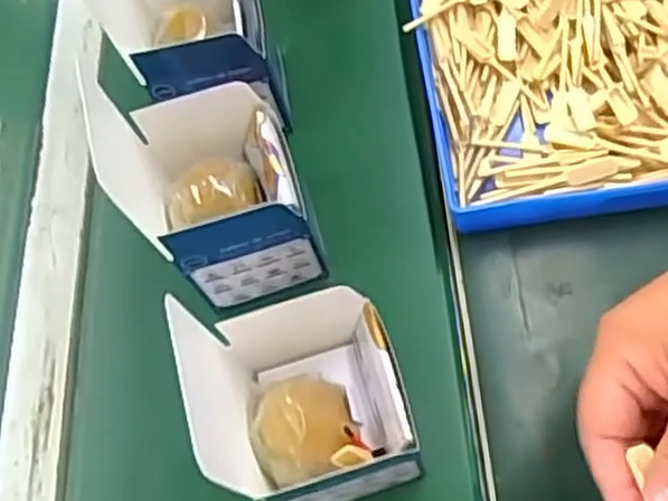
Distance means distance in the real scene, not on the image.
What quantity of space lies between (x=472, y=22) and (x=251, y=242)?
0.240 metres

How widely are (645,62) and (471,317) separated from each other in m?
0.212

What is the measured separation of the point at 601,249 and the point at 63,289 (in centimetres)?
37.1

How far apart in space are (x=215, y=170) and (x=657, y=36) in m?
0.315

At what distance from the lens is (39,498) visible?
512mm

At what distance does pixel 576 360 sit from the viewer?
0.483m

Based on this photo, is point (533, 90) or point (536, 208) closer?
point (536, 208)

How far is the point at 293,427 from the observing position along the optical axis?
0.406 metres

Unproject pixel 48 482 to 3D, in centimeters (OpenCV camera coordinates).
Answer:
(-16.9, 13.8, 51.5)

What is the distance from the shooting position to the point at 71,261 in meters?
0.580

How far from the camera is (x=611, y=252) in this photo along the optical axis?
1.669 ft

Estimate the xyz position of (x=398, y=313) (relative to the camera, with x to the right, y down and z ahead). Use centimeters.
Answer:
(4.7, 4.2, 53.6)

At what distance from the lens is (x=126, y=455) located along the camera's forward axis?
49.9 cm

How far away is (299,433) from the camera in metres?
0.405

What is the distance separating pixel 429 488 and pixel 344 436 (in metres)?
0.104

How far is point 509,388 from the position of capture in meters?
0.486

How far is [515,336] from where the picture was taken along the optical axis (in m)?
0.493

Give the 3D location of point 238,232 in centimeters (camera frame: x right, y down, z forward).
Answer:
(-5.1, -1.2, 44.5)

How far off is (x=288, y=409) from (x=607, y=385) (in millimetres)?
164
